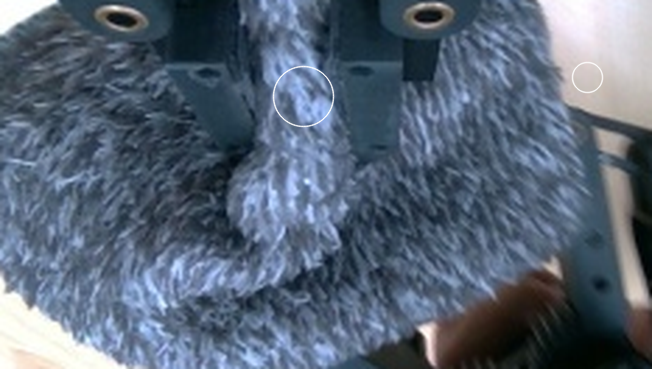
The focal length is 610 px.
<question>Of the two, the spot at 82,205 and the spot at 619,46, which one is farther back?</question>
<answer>the spot at 619,46</answer>
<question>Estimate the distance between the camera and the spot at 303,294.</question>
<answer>9.7 centimeters</answer>
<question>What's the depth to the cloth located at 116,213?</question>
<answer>9.7 centimeters</answer>
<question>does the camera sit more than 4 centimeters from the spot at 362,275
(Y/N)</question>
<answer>Y</answer>
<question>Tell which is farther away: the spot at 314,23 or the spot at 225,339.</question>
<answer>the spot at 225,339</answer>
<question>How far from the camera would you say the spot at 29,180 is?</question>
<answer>10.2 centimeters</answer>
